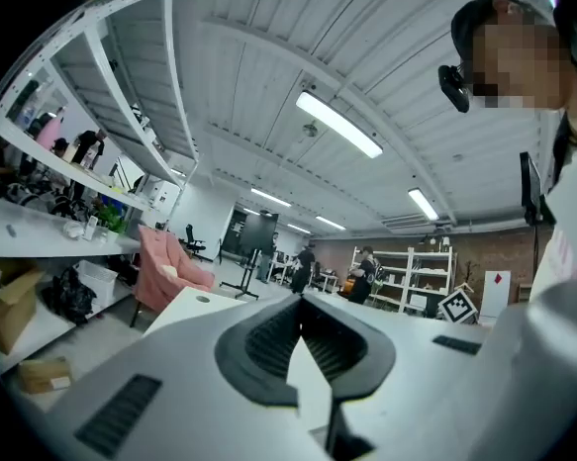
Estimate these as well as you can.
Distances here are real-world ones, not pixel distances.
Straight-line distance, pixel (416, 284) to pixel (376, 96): 4.16 m.
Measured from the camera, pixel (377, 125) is 1.28 m away.
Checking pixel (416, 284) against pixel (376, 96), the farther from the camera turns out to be pixel (416, 284).
